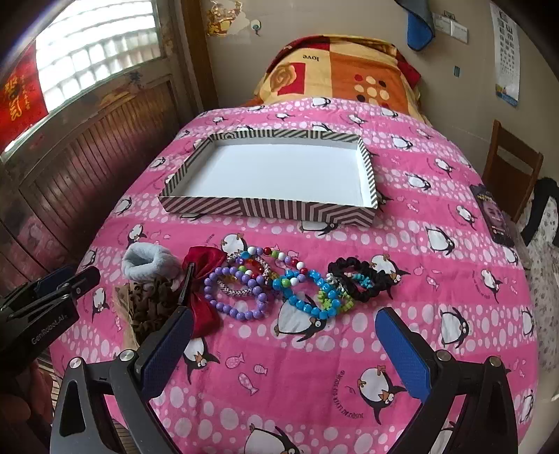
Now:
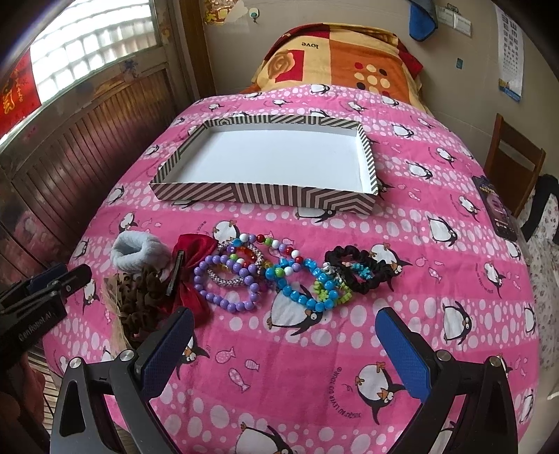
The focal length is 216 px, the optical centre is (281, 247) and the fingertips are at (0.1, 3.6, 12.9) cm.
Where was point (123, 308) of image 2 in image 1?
[135, 316]
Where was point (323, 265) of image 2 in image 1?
[326, 275]
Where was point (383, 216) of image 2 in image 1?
[383, 228]
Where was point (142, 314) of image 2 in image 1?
[154, 322]
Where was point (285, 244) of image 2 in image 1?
[290, 256]
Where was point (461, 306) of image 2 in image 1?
[458, 312]
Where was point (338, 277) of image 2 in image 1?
[340, 287]
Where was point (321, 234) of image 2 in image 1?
[324, 246]
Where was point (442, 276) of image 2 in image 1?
[439, 284]
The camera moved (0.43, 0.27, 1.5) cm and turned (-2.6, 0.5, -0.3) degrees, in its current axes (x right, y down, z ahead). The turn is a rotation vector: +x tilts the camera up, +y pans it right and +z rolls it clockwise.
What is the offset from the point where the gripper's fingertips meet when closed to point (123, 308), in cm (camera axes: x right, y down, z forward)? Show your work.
In image 1: (135, 316)
Lens distortion: too large to triangulate
Depth ≈ 18.7 cm
Right of the camera ≈ -17.6 cm
Down from the camera ≈ 6.7 cm
Offset = (right, down, depth) − fingertips = (-17.6, 6.7, 18.7) − (0.1, 3.6, 12.9) = (-17.7, 3.1, 5.8) cm
Would closing now pinch that exact spot? no
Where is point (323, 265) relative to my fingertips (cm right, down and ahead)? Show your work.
In image 1: (326, 275)
Lens distortion: small
With the camera's turn undone = (326, 275) rotated by (2.6, -0.5, 0.3) degrees = (324, 265)
Parallax in x = 324 − 323 = 1 px, too small to triangulate
Depth ≈ 21.6 cm
Right of the camera = (x − centre x) × depth ÷ focal length = (323 − 281) × 21.6 ÷ 216 = 4.2 cm
Down from the camera = (y − centre y) × depth ÷ focal length = (265 − 247) × 21.6 ÷ 216 = 1.8 cm
Offset = (right, down, depth) − fingertips = (4.2, 1.8, 21.6) − (0.1, 3.6, 12.9) = (4.1, -1.8, 8.7) cm
Would closing now pinch that exact spot? no
